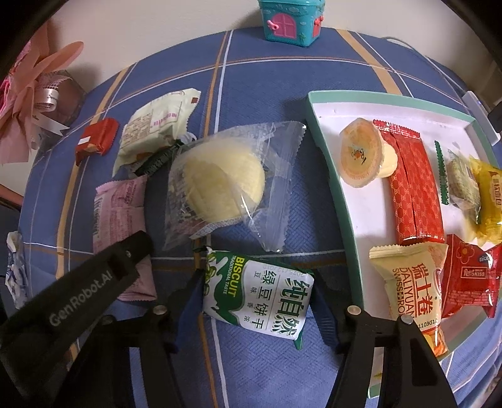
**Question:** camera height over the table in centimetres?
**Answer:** Roughly 13.1 centimeters

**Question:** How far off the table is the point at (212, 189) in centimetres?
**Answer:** Roughly 3.2 centimeters

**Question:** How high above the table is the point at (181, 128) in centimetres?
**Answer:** Roughly 4.2 centimeters

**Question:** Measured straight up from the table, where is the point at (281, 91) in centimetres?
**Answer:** Roughly 0.0 centimeters

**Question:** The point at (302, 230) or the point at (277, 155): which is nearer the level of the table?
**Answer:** The point at (302, 230)

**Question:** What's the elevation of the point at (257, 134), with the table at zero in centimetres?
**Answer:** Roughly 3.6 centimeters

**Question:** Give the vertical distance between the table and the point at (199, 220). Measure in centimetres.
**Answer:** Roughly 2.1 centimeters

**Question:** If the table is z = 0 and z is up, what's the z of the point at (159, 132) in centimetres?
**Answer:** Roughly 4.3 centimeters

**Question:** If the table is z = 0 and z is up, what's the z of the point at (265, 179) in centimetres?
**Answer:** Roughly 2.9 centimeters

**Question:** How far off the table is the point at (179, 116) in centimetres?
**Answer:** Roughly 4.2 centimeters

